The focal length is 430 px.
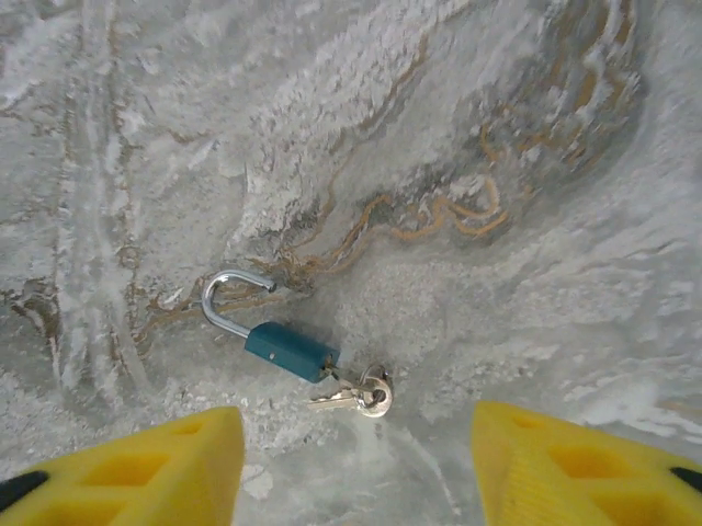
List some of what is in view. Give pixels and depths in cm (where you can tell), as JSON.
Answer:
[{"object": "silver shackle", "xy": [208, 304], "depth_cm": 16.7}, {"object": "marble table", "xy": [494, 132], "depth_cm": 14.5}, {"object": "key", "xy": [342, 398], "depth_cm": 14.9}, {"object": "small ring", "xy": [376, 392]}, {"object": "padlock", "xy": [287, 349], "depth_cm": 13.4}]

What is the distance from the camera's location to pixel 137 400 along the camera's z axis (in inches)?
6.71

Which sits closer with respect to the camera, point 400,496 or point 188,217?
point 400,496

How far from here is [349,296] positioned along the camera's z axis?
0.153 m

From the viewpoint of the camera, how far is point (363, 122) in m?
0.158

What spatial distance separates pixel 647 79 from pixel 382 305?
0.112m

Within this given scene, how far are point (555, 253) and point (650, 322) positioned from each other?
0.111 feet

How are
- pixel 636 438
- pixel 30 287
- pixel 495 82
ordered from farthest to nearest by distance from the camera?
1. pixel 30 287
2. pixel 495 82
3. pixel 636 438

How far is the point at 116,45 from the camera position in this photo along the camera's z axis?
19.2 cm

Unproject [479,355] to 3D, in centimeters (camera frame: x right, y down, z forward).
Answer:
(4.2, 3.0, 13.9)

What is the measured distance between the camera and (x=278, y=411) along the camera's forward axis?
155 millimetres

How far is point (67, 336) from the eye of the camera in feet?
0.598

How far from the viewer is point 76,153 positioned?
19.2cm

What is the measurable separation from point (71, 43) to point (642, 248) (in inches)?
9.90

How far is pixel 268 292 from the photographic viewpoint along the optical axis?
0.527 ft

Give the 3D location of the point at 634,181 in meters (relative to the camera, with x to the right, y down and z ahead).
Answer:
(0.088, -0.026, 0.133)

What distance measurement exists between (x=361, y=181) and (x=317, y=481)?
0.107m

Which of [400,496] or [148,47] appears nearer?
[400,496]
